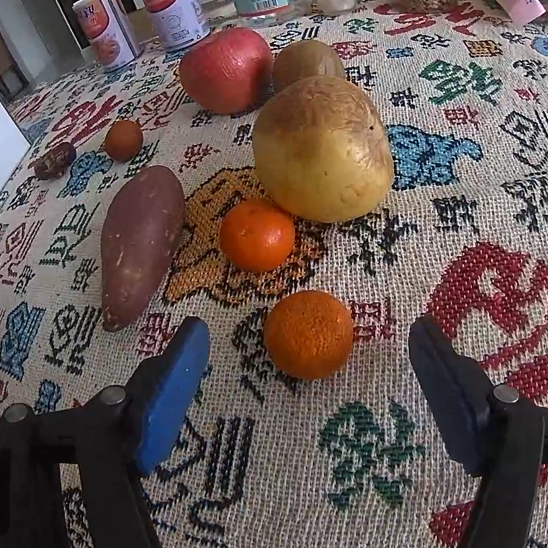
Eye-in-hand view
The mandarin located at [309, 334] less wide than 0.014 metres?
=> nope
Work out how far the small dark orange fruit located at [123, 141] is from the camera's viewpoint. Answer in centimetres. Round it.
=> 23 centimetres
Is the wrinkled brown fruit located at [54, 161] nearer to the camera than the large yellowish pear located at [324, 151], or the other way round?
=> the large yellowish pear
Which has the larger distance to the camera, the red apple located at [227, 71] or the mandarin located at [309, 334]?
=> the red apple
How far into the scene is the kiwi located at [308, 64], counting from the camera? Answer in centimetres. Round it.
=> 20 centimetres
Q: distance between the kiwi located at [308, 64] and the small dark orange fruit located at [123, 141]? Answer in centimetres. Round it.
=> 14 centimetres
